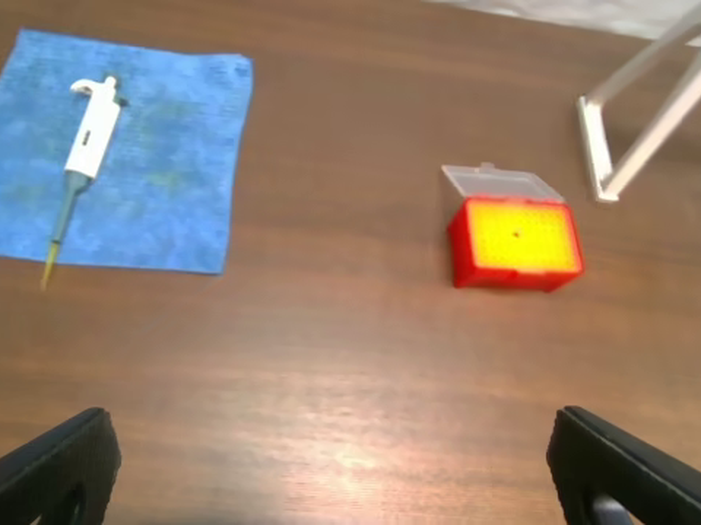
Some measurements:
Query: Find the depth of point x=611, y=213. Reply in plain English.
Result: In this image, the depth of point x=611, y=213 is roughly 24.6 in.
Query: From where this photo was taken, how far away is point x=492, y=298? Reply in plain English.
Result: The estimated depth of point x=492, y=298 from the camera is 21.4 in.
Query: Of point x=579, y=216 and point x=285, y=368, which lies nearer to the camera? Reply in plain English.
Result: Out of point x=579, y=216 and point x=285, y=368, closest to the camera is point x=285, y=368.
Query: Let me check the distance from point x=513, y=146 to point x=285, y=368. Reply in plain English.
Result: In the real scene, point x=513, y=146 and point x=285, y=368 are separated by 16.5 in, point to point.
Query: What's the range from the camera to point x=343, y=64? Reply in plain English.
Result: Point x=343, y=64 appears at a camera distance of 25.4 in.
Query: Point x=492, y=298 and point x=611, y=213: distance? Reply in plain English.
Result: The estimated distance from point x=611, y=213 to point x=492, y=298 is 8.5 in.
